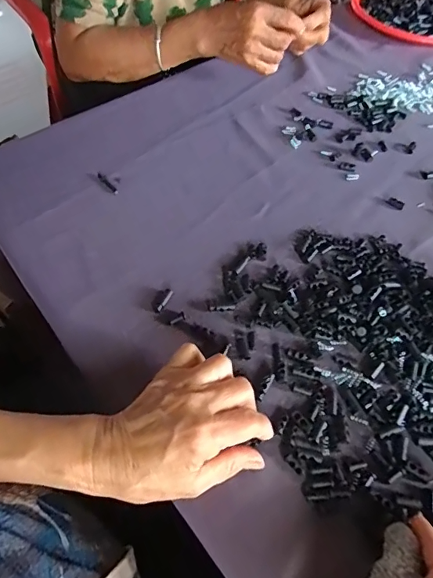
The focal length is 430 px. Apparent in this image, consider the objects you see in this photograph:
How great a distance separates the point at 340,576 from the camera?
1.040 feet

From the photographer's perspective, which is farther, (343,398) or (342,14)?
(342,14)

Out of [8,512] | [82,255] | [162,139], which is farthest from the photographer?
[162,139]

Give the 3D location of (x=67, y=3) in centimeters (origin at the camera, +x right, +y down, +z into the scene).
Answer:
(-21.4, -41.0, 56.8)

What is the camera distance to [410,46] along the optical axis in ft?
2.280

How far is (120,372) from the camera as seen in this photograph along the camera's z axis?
0.389 m

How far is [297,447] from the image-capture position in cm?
35.0

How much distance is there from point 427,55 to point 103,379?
705mm

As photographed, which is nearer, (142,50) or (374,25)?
(142,50)

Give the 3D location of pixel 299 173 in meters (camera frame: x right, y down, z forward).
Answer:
(0.100, -0.142, 0.521)

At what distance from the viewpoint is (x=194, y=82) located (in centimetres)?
60.2

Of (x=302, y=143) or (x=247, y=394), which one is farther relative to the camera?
(x=302, y=143)

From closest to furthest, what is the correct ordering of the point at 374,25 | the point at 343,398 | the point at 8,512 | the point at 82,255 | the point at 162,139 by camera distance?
the point at 8,512, the point at 343,398, the point at 82,255, the point at 162,139, the point at 374,25

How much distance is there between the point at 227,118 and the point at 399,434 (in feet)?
1.374

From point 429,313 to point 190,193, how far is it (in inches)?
10.72

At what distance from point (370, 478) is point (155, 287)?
0.233 m

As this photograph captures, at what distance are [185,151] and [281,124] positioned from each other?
14.4 cm

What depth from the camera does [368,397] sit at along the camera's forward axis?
376mm

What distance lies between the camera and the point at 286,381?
0.377 m

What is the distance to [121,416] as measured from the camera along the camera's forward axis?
319mm

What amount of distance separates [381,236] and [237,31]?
1.042ft

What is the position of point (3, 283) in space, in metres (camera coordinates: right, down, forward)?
(-0.362, -0.011, 0.720)

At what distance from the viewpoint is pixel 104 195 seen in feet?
1.552
